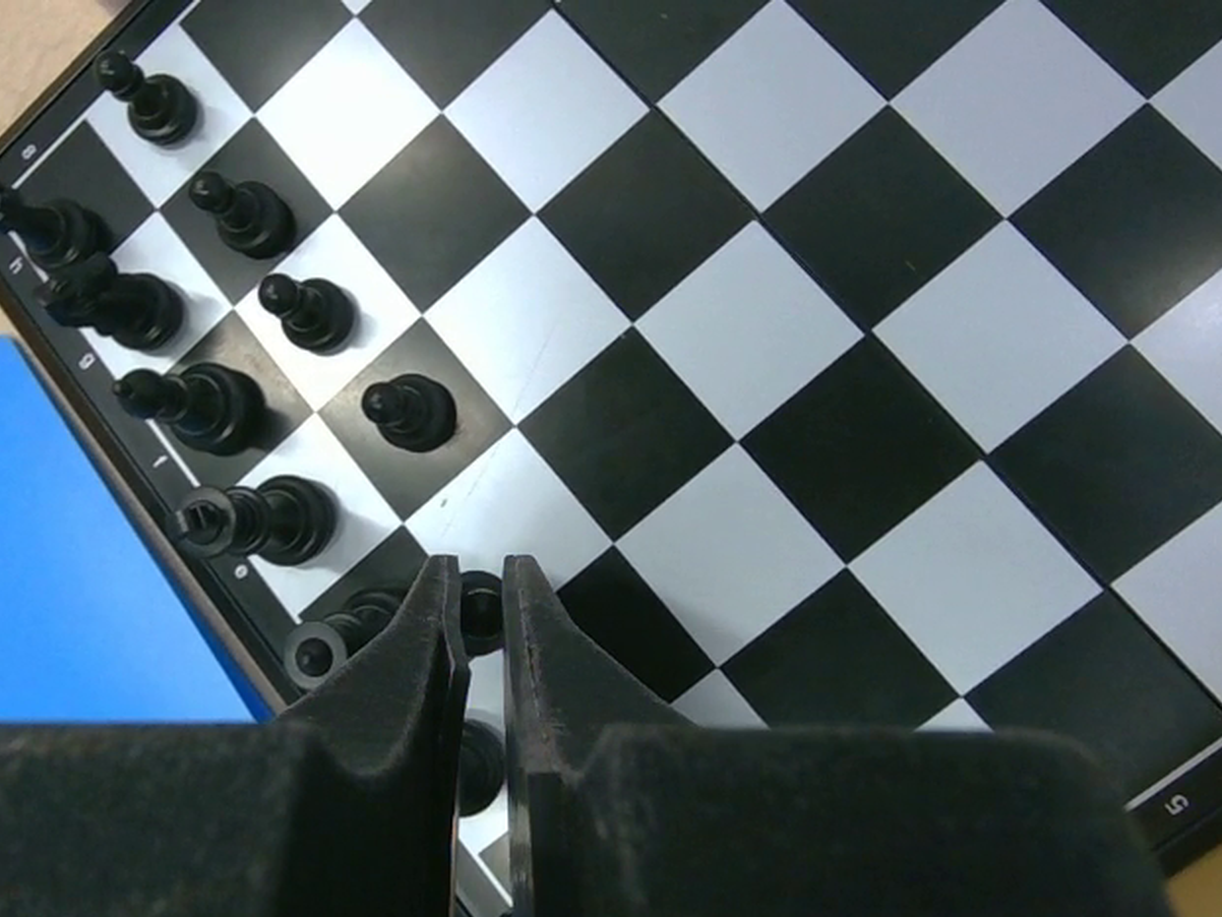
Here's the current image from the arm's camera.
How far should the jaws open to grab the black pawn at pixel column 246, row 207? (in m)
0.014 m.
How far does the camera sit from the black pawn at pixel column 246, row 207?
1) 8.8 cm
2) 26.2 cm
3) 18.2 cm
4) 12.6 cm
3) 18.2 cm
